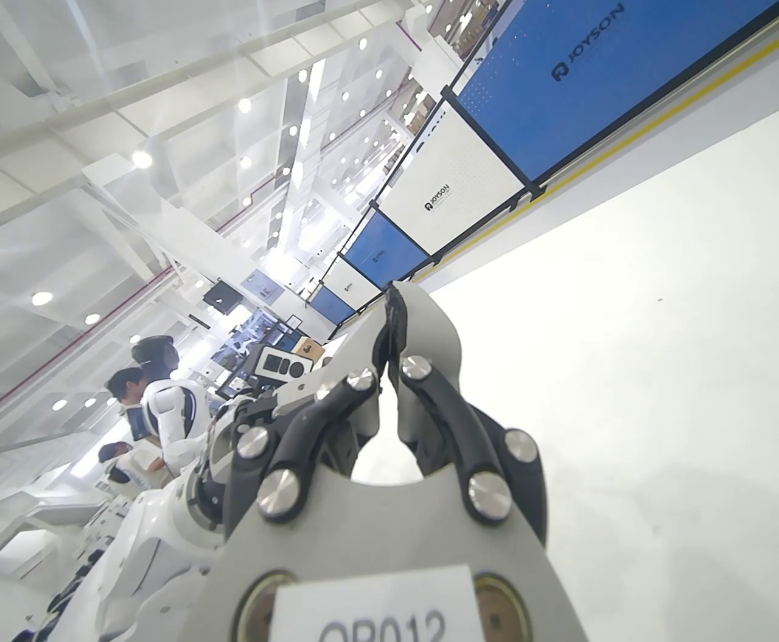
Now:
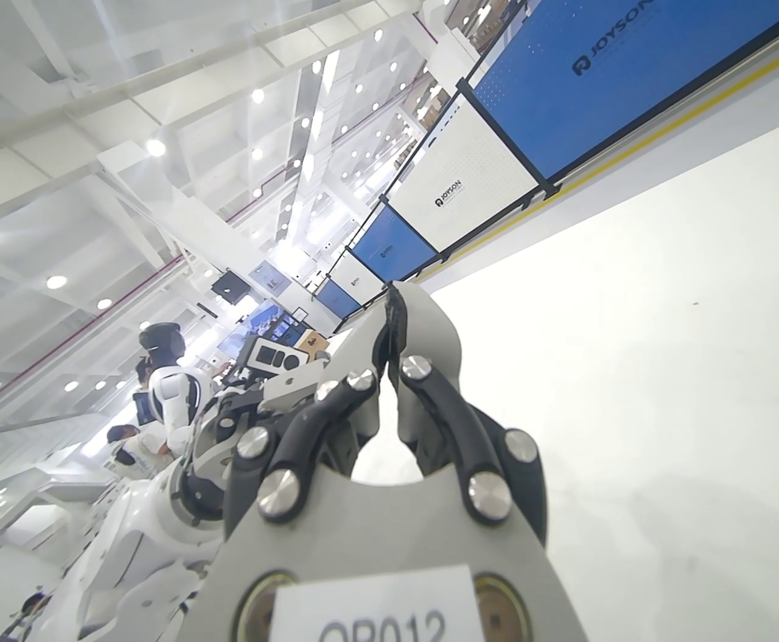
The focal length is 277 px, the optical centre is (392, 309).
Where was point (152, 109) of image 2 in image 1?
[138, 121]
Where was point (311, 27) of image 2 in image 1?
[296, 37]
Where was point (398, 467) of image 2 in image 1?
[400, 468]
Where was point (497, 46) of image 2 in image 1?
[480, 52]
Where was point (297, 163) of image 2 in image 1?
[286, 170]
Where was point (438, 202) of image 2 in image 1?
[428, 206]
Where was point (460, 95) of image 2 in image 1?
[445, 101]
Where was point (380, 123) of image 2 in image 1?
[368, 129]
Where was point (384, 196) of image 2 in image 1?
[375, 201]
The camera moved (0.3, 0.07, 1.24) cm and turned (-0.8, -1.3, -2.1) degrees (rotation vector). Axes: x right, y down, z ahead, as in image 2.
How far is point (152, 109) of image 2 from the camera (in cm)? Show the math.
In image 1: (138, 121)
Lens distortion: too large to triangulate
Depth by eye ~ 425.4 cm
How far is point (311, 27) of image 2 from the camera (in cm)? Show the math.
In image 1: (296, 37)
Lens distortion: small
Without the rotation = (296, 37) rotated by (0.8, 1.3, 2.1) degrees = (312, 28)
Disparity in x = 312 - 311 = 1 px, too small to triangulate
Depth by eye ~ 573.8 cm
